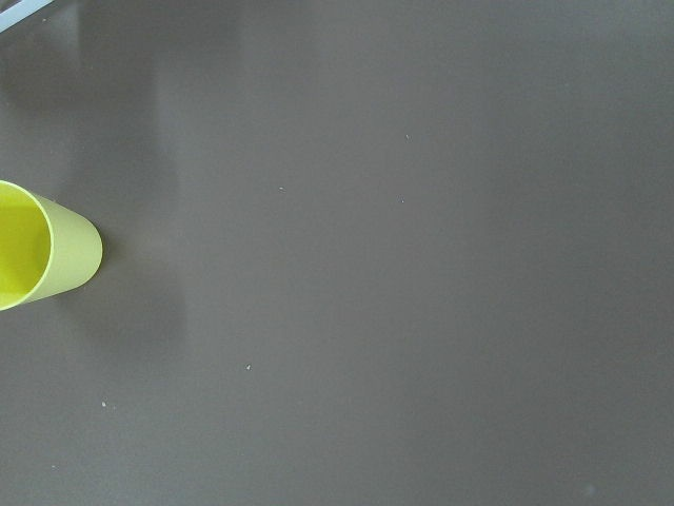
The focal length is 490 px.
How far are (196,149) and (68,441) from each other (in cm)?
23.4

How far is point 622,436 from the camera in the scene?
1.169 feet

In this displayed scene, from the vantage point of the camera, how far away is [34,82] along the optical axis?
36.7 centimetres

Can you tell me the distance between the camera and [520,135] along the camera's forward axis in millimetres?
364

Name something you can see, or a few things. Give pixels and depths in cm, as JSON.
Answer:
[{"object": "yellow cup", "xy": [38, 257], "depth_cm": 35.7}]

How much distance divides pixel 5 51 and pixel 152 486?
0.34m

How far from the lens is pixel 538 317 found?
35.9 centimetres

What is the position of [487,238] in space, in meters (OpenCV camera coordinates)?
(0.110, -0.013, 0.361)

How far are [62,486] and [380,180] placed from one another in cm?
32.3

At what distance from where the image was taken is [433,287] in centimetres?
36.0

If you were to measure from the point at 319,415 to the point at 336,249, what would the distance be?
0.401ft

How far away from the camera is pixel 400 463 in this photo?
0.36 meters

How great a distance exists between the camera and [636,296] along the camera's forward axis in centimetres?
36.0

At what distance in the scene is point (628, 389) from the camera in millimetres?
357

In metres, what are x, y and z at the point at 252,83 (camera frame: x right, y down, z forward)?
(-0.064, -0.128, 0.366)
